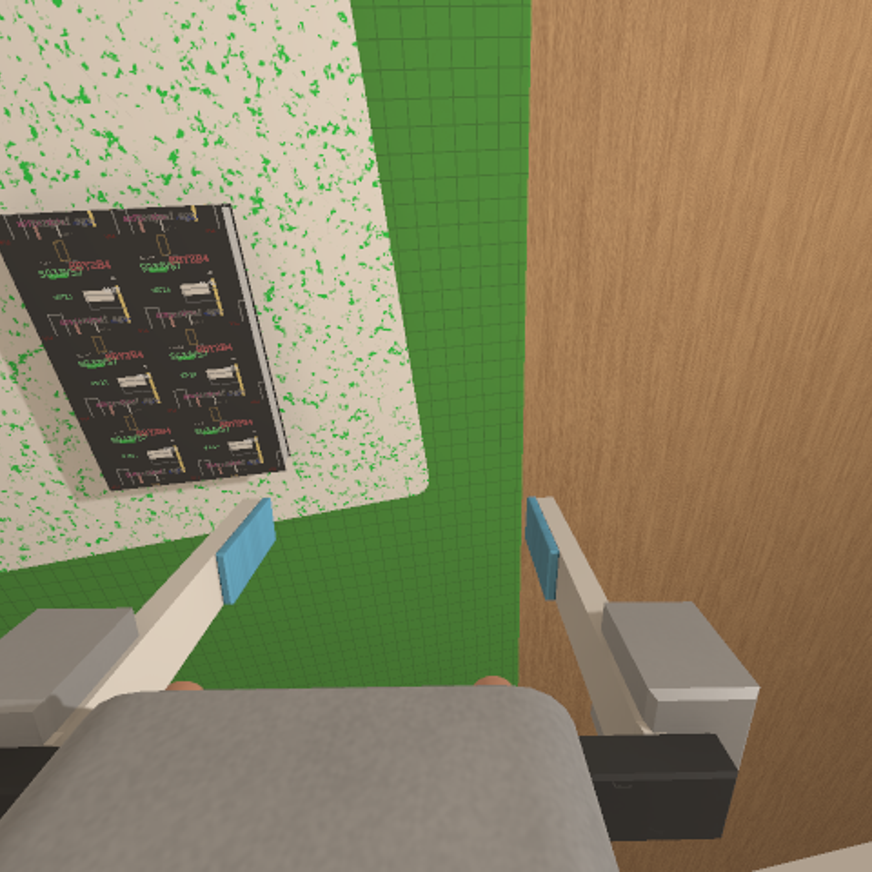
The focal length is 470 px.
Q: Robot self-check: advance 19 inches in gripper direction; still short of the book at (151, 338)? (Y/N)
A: N
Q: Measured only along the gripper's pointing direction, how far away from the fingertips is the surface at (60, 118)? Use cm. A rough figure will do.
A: 23 centimeters
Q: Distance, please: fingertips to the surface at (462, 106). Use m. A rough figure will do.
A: 0.32 meters
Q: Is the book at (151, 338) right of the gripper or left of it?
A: left
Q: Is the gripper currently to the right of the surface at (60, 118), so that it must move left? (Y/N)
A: Y
